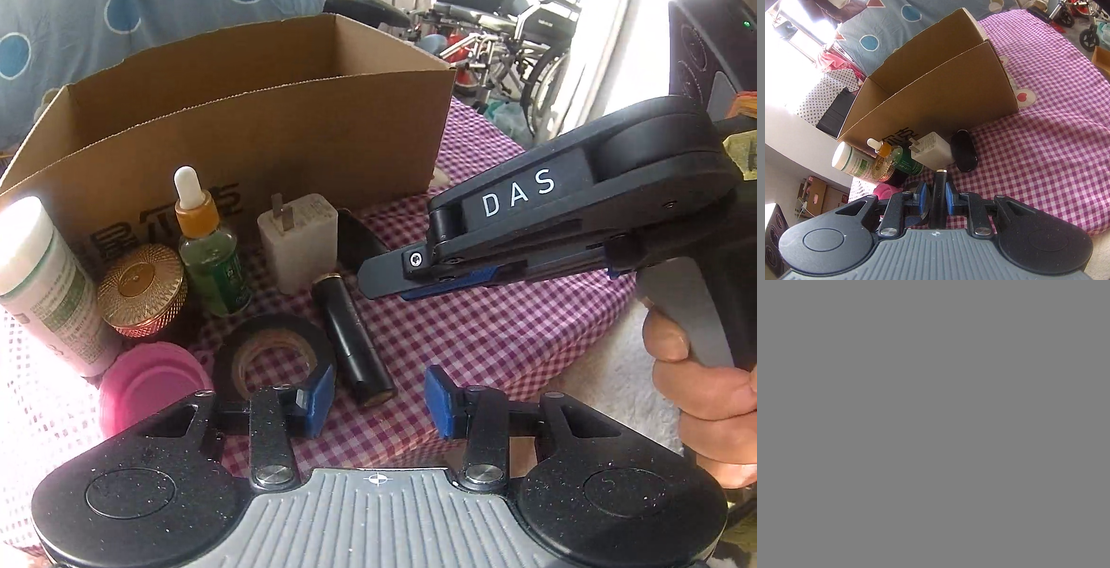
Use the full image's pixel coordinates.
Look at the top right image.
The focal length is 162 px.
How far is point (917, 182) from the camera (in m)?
0.22
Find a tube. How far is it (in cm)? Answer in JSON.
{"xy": [939, 194], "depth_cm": 12.7}
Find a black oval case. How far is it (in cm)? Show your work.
Position in the image: (964, 151)
Opposite edges: (952, 155), (974, 147)
Apparent span = √((974 − 952)² + (155 − 147)²) = 23 px
Real span ≈ 3.1 cm
Depth = focal length × real span ÷ apparent span = 162 × 3.1 ÷ 23 = 21.8 cm
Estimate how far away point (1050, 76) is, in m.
0.18
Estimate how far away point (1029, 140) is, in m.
0.17
